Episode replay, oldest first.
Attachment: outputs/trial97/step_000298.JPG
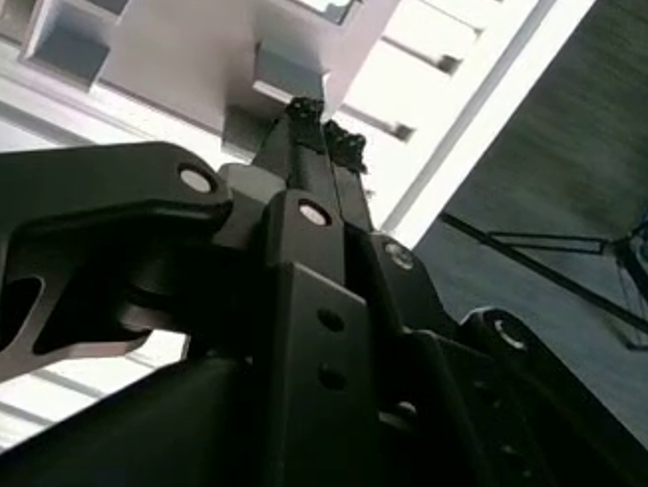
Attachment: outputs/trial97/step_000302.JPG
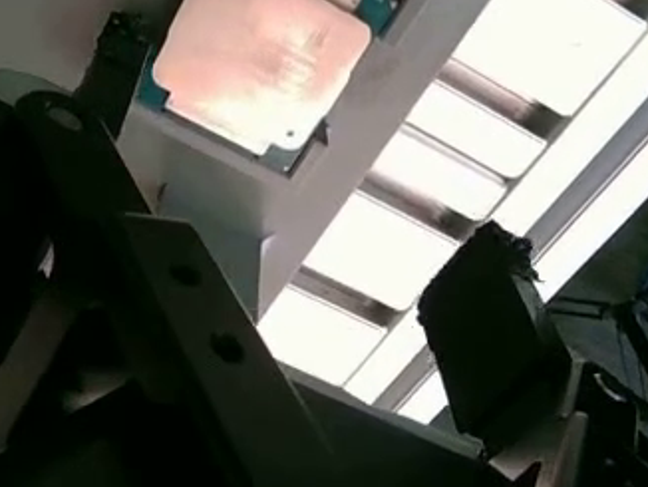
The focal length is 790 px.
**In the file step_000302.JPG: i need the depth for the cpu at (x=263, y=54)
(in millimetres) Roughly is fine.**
About 186 millimeters

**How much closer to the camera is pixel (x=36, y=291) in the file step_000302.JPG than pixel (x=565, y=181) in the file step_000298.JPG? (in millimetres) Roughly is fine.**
1310 millimeters

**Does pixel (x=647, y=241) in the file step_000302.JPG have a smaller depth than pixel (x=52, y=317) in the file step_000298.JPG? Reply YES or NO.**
NO

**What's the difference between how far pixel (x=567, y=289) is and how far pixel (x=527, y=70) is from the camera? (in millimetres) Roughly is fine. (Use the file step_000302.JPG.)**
About 1125 millimeters

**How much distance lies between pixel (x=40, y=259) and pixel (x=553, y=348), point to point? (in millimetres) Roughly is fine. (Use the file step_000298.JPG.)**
About 1616 millimeters

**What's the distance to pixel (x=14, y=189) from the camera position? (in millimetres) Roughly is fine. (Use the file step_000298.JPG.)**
About 91 millimeters

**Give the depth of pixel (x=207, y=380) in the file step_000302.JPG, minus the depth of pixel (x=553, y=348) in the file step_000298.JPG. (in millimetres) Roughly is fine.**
-1545 millimeters

